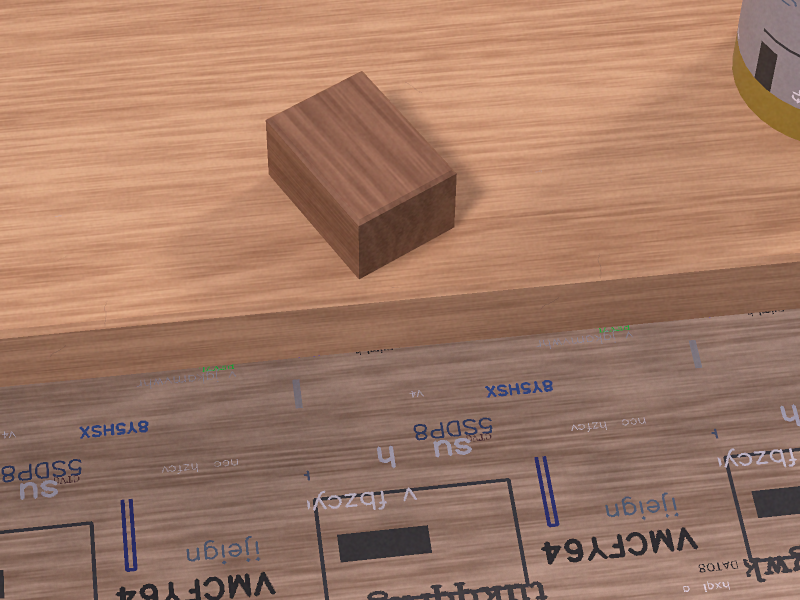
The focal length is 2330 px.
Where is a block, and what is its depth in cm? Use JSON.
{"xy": [361, 174], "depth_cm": 72.8}
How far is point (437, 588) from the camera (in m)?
1.680
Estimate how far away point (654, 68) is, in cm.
79.6
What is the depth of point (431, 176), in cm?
72.8
